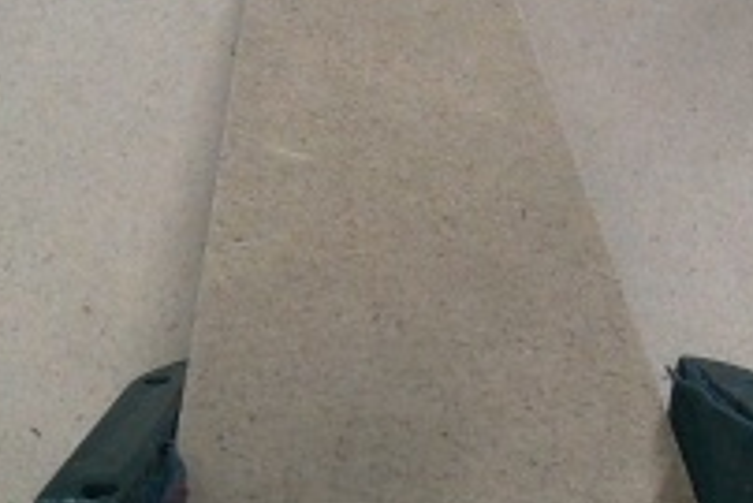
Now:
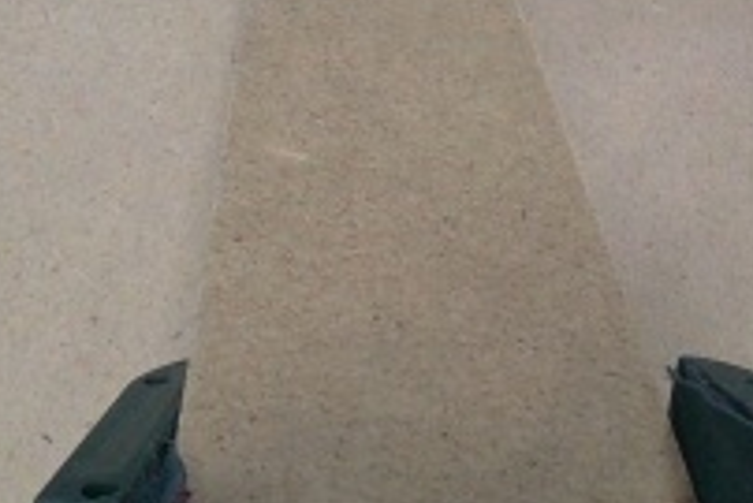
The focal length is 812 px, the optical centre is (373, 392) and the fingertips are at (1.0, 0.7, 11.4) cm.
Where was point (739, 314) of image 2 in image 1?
[750, 309]
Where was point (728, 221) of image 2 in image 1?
[736, 216]
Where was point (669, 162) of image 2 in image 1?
[673, 156]
